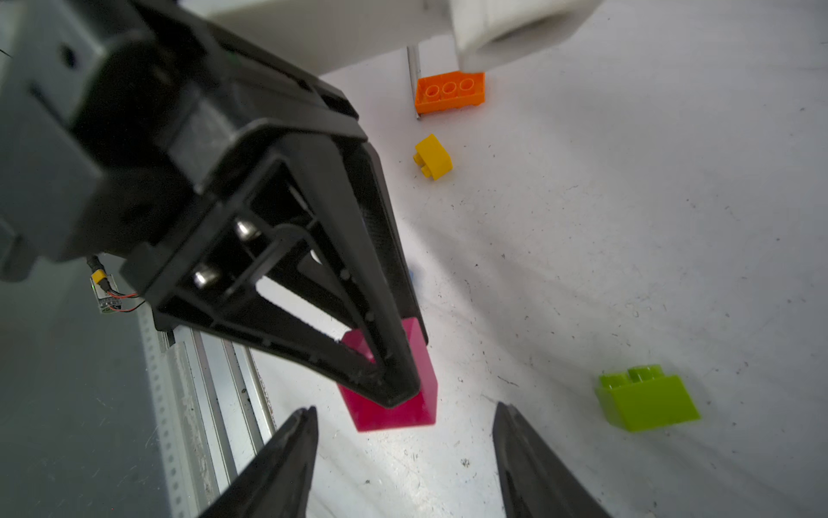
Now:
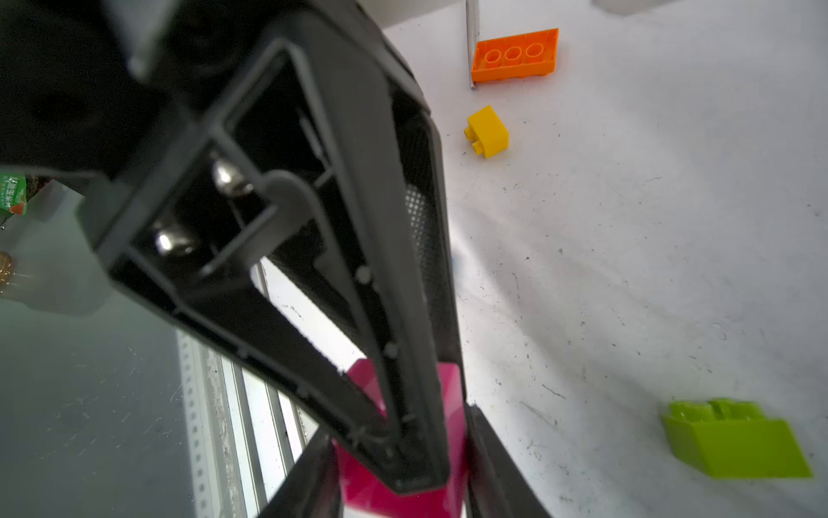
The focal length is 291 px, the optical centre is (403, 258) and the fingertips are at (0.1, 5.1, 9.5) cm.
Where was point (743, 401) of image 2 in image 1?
[651, 365]
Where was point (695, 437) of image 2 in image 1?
[615, 400]
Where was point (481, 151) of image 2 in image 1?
[429, 174]
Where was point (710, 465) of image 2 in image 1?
[628, 422]
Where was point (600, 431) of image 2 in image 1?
[548, 410]
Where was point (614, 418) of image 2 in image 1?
[559, 396]
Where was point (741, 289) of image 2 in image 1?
[646, 273]
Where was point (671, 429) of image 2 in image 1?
[602, 398]
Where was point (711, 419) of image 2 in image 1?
[626, 383]
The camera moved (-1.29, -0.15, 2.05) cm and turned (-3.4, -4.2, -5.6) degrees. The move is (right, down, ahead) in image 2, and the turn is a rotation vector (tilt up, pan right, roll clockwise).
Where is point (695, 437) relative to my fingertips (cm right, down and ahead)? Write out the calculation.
Same point in image 1: (615, 400)
Lens distortion: small
Corrected for the turn = (615, 400) rotated by (3.4, 4.2, 5.6) degrees = (628, 408)
Shift in x = 628 − 695 = -67 px
Pixels from centre = 628 − 403 = 225 px
Depth = (focal length × move right − pixels from centre × move ahead) / shift = (291 × (-1.29) − 225 × 2.05) / (-67) = (-375.39 − 461.25) / (-67) = -836.64 / (-67) = 12.5 cm
Right of the camera ≈ 12.7 cm
Down from the camera ≈ 7.2 cm
From the fingertips = (right, down, depth) − fingertips = (12.7, 7.2, 12.5) − (0.1, 5.1, 9.5) = (12.6, 2.1, 3.0) cm
Between the fingers? no
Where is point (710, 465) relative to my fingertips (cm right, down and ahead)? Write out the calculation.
Same point in image 1: (628, 422)
Lens distortion: small
Corrected for the turn = (628, 422) rotated by (3.4, 4.2, 5.6) degrees = (638, 431)
Shift in x = 638 − 710 = -72 px
Pixels from centre = 638 − 403 = 235 px
Depth = (focal length × move right − pixels from centre × move ahead) / shift = (291 × (-1.29) − 235 × 2.05) / (-72) = (-375.39 − 481.75) / (-72) = -857.14 / (-72) = 11.9 cm
Right of the camera ≈ 12.7 cm
Down from the camera ≈ 7.9 cm
From the fingertips = (right, down, depth) − fingertips = (12.7, 7.9, 11.9) − (0.1, 5.1, 9.5) = (12.6, 2.8, 2.4) cm
Between the fingers? no
